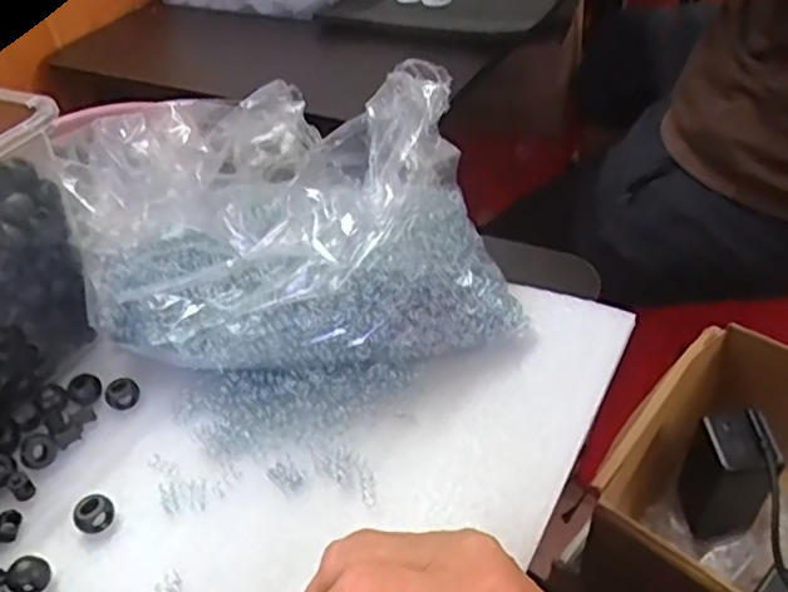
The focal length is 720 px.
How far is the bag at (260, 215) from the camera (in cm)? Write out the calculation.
Endpoints: (82, 275), (464, 199)
True size: about 22.0 cm
Size in pixels = sqrt((464 - 82)^2 + (275 - 199)^2) = 389 px
Distance = focal length * true size / size in pixels = 720 * 22.0 / 389 = 40.7 cm
